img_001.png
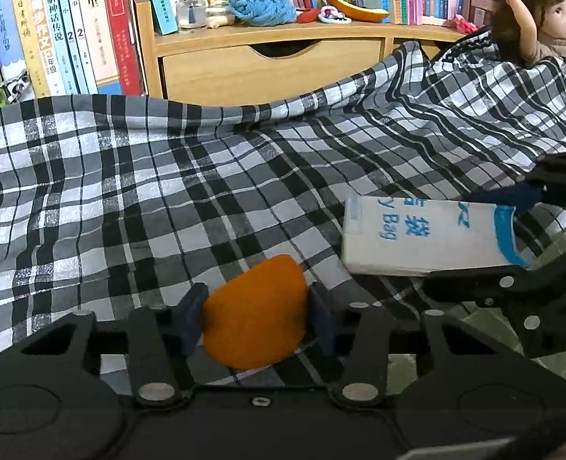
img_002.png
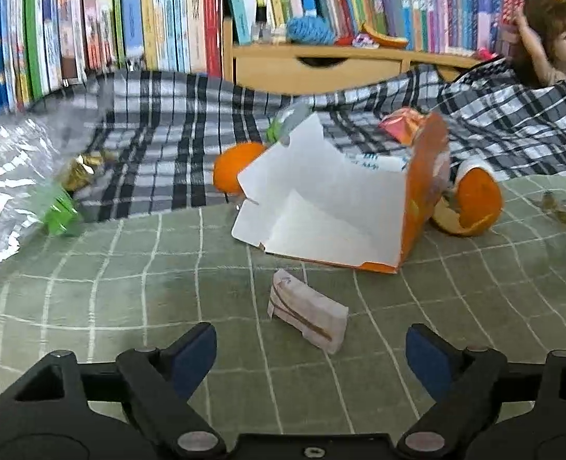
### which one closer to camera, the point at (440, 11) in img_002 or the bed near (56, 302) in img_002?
the bed near (56, 302) in img_002

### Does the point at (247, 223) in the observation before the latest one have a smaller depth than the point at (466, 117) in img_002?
yes

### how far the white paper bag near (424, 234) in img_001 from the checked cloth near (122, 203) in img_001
about 7.8 inches

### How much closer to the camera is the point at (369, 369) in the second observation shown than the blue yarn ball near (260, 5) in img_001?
3.7 inches

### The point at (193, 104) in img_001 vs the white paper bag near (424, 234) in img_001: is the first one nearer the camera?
no

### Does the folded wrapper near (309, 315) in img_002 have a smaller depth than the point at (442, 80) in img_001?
yes

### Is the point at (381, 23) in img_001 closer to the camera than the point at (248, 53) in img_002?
yes

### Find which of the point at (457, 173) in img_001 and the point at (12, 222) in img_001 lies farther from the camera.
the point at (457, 173) in img_001

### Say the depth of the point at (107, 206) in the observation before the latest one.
about 8.7 inches

